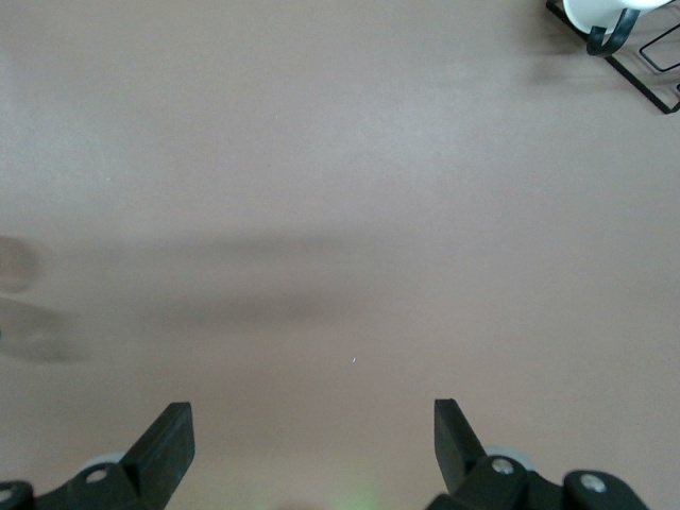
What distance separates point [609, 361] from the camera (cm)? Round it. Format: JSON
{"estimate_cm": 62}
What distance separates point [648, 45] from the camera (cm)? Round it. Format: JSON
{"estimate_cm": 53}
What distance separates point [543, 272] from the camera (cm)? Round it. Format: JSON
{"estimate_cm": 60}
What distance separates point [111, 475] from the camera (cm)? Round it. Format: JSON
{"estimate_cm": 10}
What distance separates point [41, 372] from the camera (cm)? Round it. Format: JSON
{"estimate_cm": 65}
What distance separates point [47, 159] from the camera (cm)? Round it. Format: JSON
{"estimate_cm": 58}
